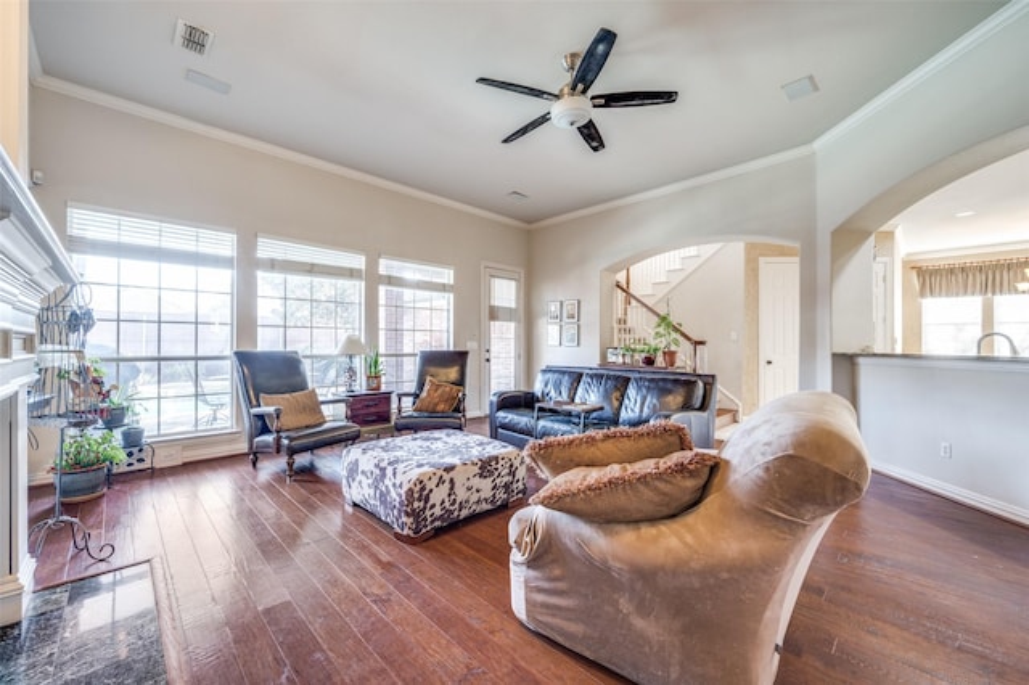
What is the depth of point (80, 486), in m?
2.930
